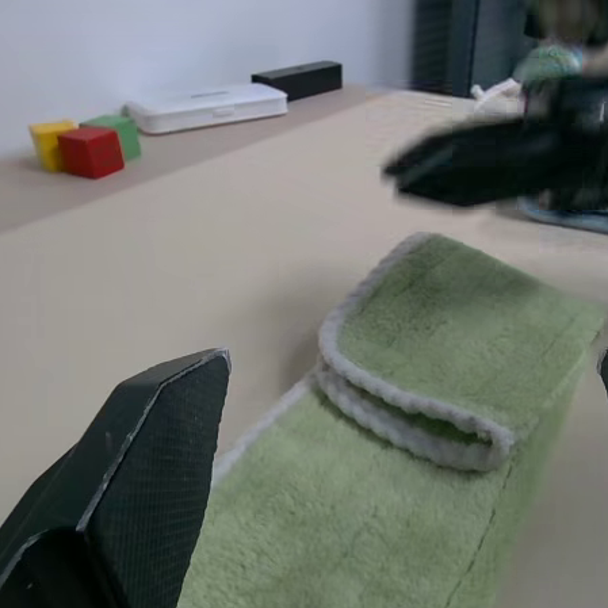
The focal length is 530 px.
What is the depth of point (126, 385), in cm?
7.7
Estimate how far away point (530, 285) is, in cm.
30.0
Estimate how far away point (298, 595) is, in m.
0.17
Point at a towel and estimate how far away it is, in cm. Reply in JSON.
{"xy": [348, 534], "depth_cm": 18.9}
